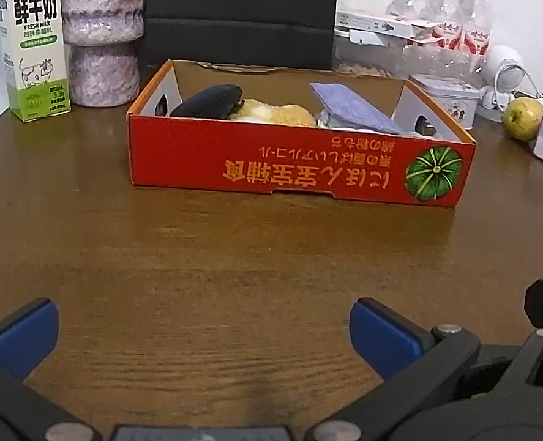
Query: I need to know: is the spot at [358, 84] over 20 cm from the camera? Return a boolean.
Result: true
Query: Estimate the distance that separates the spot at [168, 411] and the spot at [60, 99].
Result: roughly 48.3 cm
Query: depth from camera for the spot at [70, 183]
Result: roughly 40.9 cm
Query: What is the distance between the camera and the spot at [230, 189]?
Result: roughly 41.8 cm
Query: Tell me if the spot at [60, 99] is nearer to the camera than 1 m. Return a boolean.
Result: true
